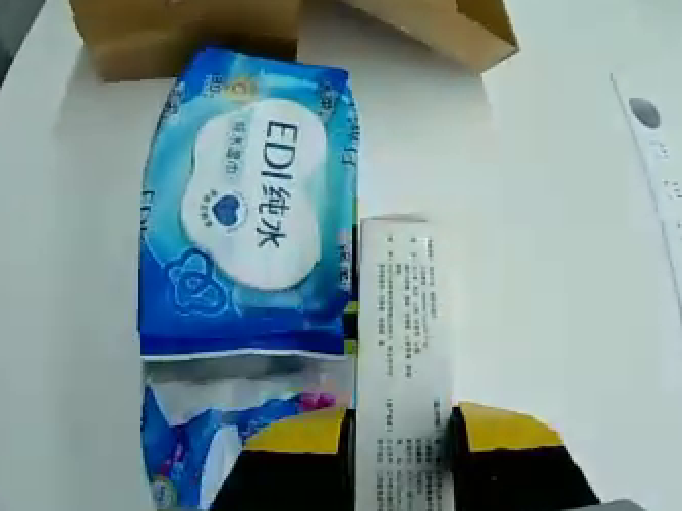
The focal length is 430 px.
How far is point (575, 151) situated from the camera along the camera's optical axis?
0.967 ft

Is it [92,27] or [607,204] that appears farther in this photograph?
[607,204]

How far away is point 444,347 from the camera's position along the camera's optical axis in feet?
0.404

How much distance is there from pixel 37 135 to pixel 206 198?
0.597ft

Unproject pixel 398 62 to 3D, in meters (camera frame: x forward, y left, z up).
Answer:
(0.303, -0.041, 0.148)

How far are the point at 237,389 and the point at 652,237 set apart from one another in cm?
31.9

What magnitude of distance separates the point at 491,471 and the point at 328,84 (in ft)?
0.747

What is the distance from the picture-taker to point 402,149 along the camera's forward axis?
0.915ft

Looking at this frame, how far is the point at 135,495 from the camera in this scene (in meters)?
0.199

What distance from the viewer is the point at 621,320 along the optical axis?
0.838 feet

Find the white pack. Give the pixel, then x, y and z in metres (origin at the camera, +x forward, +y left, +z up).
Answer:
[406,361], at (0.121, -0.018, -0.031)

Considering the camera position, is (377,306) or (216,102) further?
(216,102)

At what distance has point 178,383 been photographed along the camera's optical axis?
199mm

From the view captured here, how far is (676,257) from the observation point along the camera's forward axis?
27.6cm

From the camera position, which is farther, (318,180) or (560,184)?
(560,184)

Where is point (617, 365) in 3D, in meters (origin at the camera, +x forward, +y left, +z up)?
(0.245, -0.187, -0.081)

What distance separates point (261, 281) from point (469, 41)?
0.667ft

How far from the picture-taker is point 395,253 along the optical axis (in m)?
0.134
